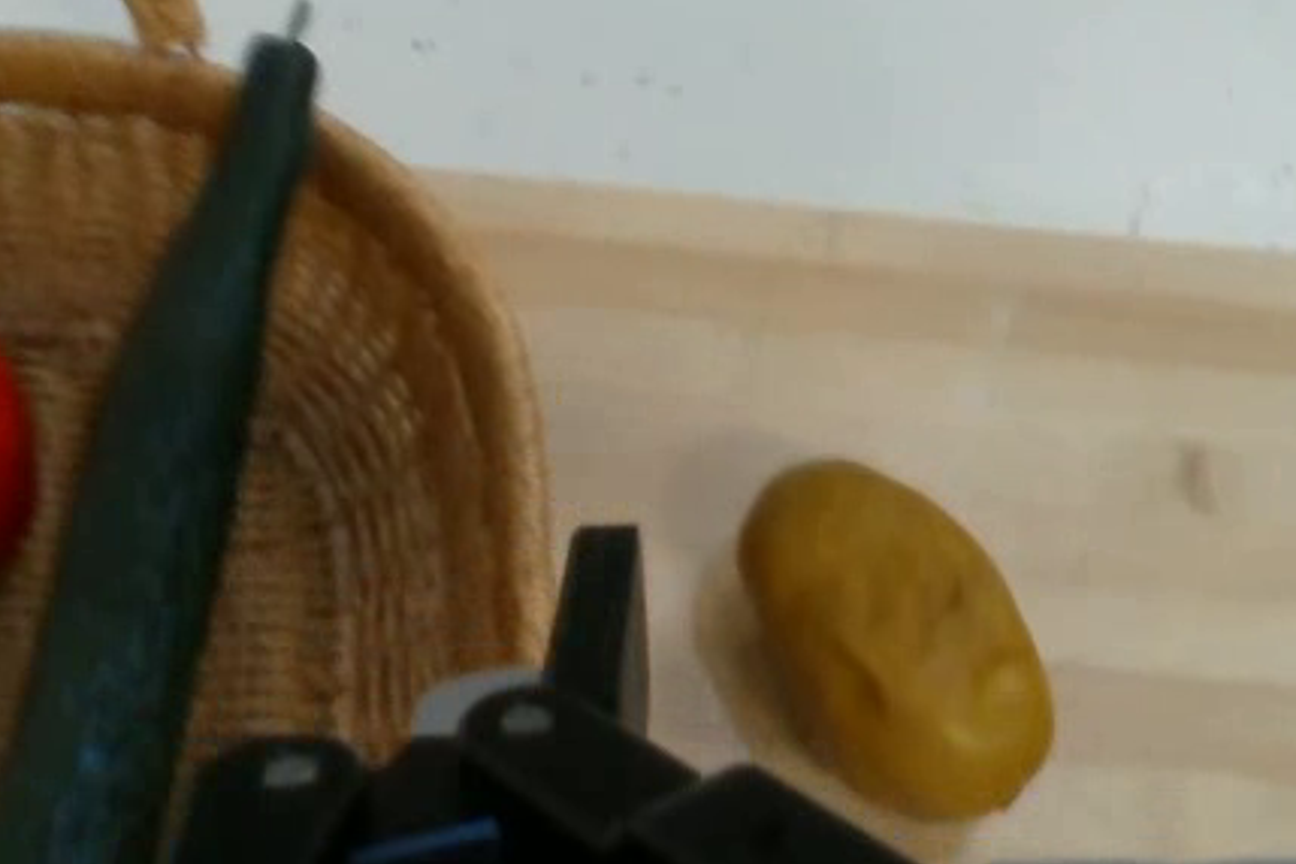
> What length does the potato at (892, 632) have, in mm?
about 87 mm
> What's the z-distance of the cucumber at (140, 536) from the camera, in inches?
about 15.4 in
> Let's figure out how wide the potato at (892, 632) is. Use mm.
about 59 mm
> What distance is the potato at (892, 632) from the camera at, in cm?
about 40.6 cm
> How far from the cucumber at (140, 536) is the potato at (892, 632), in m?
about 0.164 m
